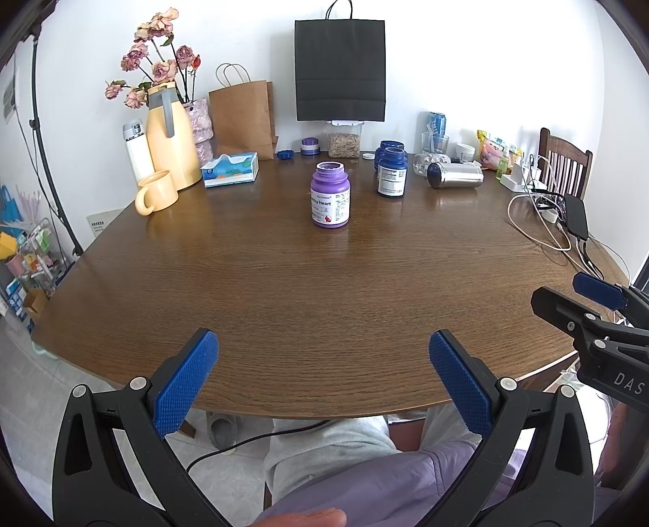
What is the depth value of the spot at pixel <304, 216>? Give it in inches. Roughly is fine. Around 18 inches.
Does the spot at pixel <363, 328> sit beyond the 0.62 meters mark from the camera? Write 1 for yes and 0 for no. 0
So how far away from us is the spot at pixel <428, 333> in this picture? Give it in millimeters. That's 251 millimeters.
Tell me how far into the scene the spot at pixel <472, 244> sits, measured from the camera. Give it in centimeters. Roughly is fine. 37 centimeters.
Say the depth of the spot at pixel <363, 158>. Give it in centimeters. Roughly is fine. Depth: 72 centimeters.
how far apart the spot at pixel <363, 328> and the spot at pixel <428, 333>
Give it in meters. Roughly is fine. I'd say 0.07 meters.
